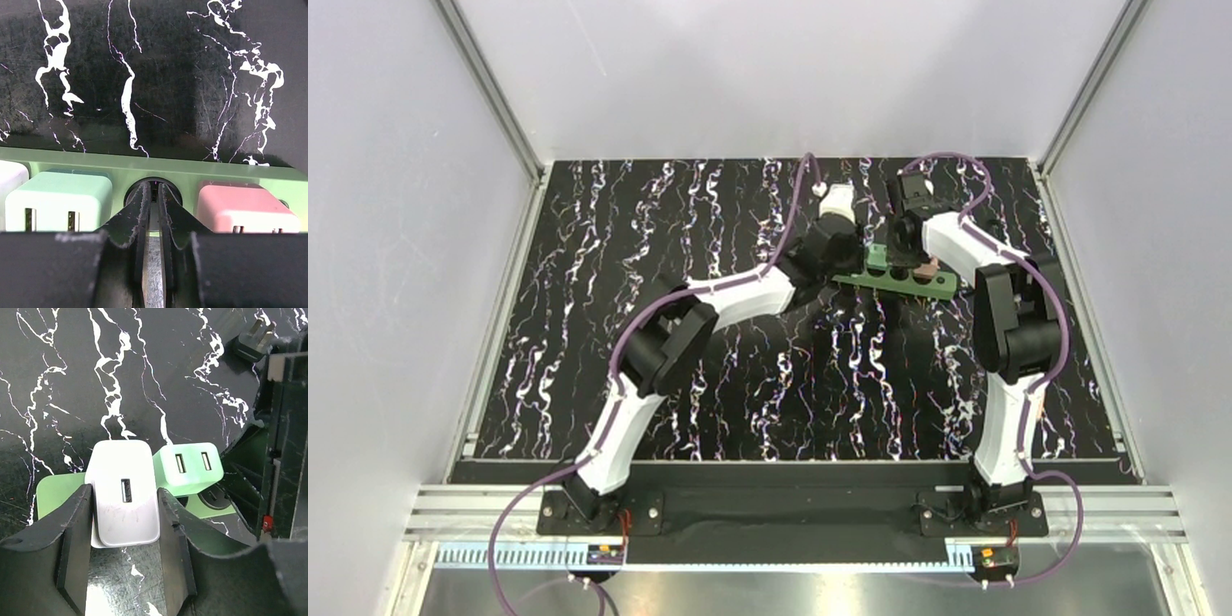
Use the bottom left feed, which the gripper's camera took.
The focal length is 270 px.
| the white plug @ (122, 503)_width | 3.1 centimeters |
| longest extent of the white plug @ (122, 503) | 5.6 centimeters |
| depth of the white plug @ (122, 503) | 13.2 centimeters |
